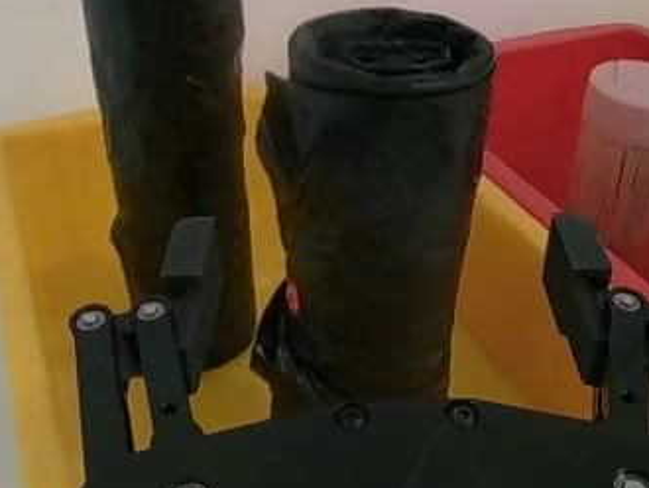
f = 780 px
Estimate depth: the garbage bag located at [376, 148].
Around 16.1 centimeters
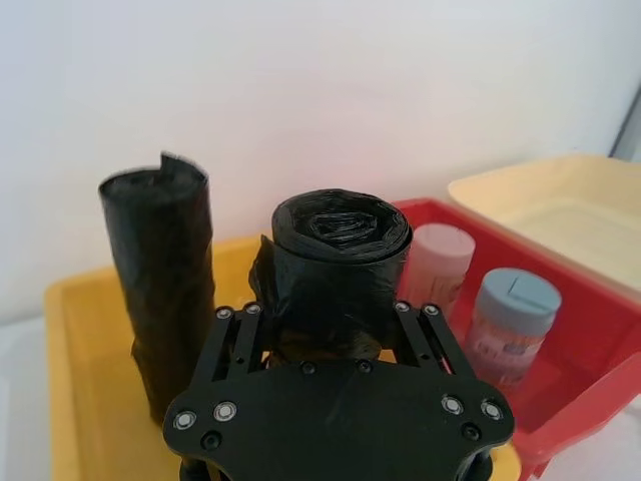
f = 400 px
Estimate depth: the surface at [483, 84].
Around 50.3 centimeters
